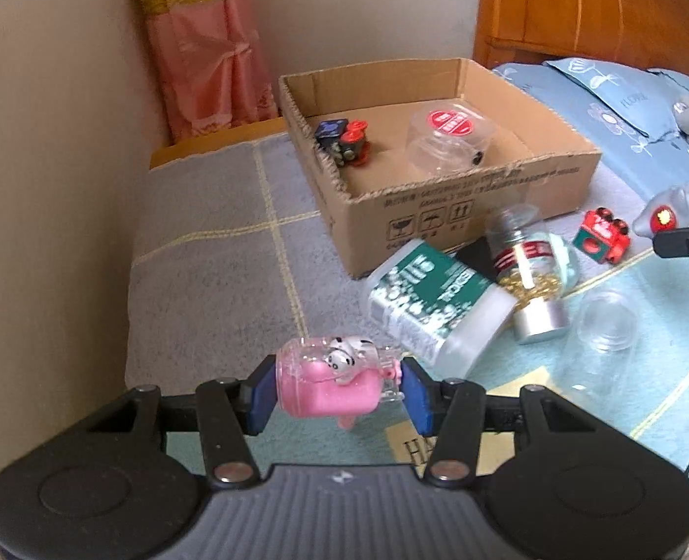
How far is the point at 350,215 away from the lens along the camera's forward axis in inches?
8.74

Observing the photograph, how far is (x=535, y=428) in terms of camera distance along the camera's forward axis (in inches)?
2.72

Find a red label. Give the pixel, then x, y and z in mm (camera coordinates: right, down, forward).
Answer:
(451,122), at (100, -146, 311)

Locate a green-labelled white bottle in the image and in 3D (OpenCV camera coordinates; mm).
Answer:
[434, 300], at (53, 12, 211)

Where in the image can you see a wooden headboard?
(592, 4)

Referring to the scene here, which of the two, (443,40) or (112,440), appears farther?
(443,40)

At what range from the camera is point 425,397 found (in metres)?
0.103

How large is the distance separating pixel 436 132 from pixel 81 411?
1.280 feet

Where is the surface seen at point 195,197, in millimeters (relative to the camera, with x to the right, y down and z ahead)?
(-147, -82, 338)

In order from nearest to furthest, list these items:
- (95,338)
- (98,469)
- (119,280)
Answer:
(98,469) < (95,338) < (119,280)

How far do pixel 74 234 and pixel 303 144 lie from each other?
0.787ft

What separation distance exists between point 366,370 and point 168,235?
0.834ft

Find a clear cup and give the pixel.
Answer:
(602, 330)

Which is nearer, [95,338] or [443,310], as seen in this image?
[443,310]

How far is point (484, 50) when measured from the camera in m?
0.906

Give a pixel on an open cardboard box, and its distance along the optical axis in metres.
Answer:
[469, 202], 0.250 metres

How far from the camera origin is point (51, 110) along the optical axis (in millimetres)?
245

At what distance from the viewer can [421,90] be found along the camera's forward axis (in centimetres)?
43.0

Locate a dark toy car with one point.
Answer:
(346, 141)

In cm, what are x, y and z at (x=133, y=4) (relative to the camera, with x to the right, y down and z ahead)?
(-40.3, -52.6, 46.3)

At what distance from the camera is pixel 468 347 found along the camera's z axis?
0.195m

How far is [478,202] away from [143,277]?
0.898 ft

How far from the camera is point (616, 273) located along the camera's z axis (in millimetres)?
274
